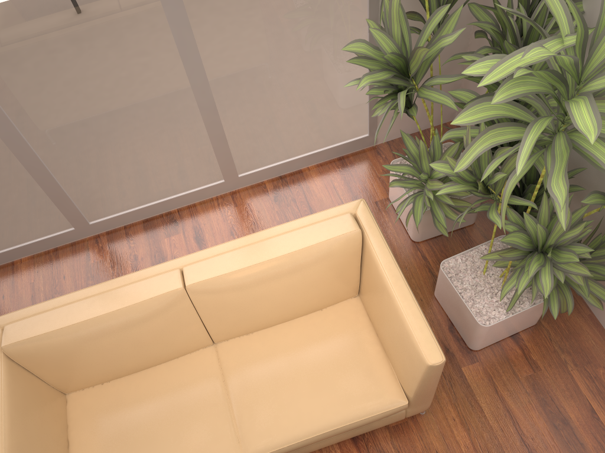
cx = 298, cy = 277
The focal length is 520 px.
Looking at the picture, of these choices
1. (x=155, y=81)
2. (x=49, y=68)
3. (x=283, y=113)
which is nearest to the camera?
(x=49, y=68)

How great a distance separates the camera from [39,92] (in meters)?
2.58

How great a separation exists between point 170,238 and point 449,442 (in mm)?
2095

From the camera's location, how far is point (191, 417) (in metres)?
2.35

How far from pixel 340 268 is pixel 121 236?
1.77 meters

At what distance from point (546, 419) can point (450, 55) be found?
2169 millimetres

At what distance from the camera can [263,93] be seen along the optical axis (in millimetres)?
2989

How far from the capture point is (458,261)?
9.03 feet

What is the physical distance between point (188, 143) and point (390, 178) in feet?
4.07

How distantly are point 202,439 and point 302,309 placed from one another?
74 centimetres

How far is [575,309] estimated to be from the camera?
112 inches

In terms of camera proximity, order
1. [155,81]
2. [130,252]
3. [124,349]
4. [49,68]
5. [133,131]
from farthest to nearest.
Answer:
[130,252] → [133,131] → [155,81] → [49,68] → [124,349]

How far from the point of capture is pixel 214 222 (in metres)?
3.45

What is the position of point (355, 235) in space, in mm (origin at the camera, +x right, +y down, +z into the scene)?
(250, -181, 2278)

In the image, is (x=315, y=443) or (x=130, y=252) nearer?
(x=315, y=443)

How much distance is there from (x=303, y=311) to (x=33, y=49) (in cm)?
174

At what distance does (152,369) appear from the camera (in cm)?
251

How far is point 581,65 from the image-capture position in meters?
1.28

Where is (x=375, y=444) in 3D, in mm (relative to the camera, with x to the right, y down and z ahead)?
(382, 837, 2602)

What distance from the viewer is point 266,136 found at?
3.26 metres

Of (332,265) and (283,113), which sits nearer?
(332,265)

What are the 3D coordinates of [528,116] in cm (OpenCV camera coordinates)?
(67, -47, 152)

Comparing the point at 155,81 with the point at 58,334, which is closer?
the point at 58,334
